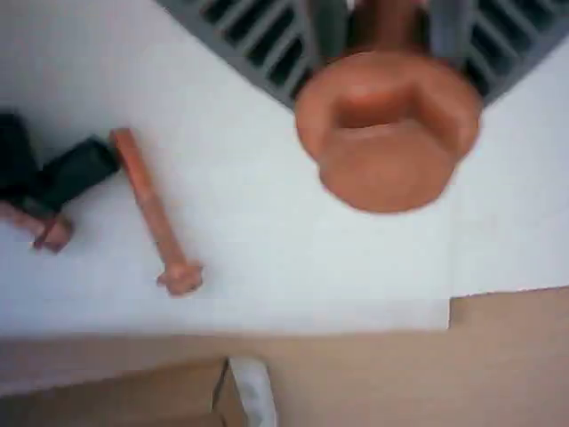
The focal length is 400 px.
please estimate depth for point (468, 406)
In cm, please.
approx. 28.3 cm
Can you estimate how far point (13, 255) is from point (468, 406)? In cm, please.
approx. 33.8 cm
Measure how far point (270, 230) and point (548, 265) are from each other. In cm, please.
approx. 19.7 cm
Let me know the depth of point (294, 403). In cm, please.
approx. 28.6 cm
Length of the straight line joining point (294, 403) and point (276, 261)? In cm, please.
approx. 10.2 cm
